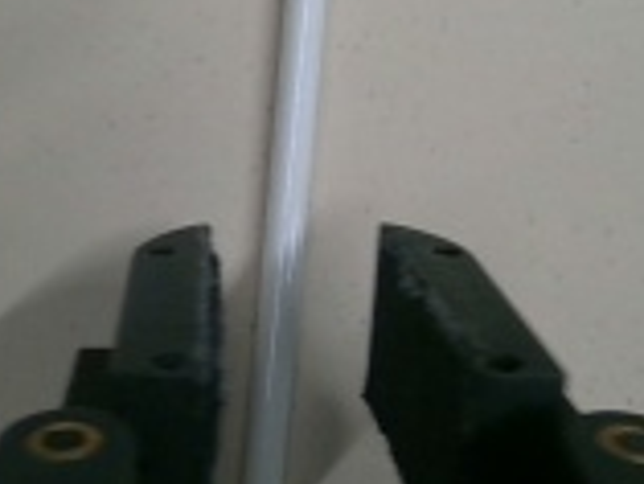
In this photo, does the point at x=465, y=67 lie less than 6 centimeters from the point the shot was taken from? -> No.
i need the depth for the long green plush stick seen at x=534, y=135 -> I can't find the long green plush stick in this picture.
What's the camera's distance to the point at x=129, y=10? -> ~12.9 centimeters.
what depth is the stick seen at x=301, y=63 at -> ~13.4 centimeters.
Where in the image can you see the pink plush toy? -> I can't answer that: there isn't a pink plush toy in the photo.
